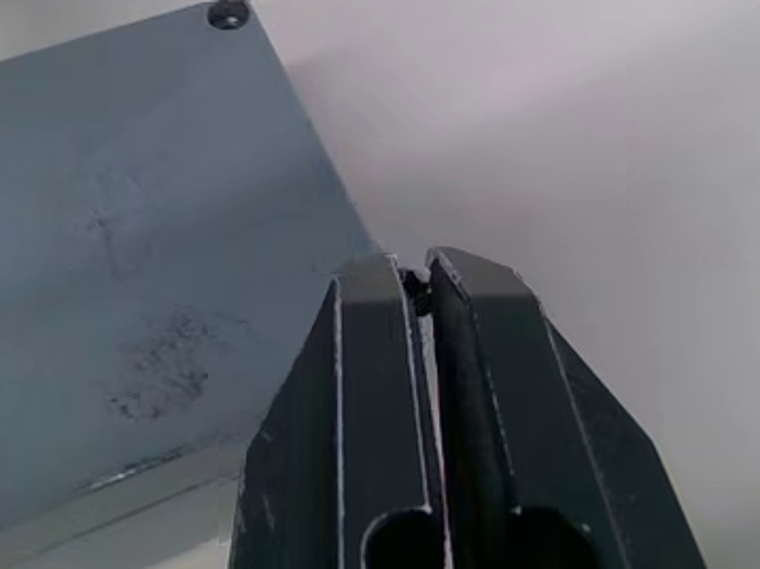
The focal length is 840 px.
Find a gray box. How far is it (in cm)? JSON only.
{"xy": [107, 223], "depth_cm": 12.5}
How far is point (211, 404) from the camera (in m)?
0.112
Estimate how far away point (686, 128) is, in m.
0.209
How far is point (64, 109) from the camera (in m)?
0.136
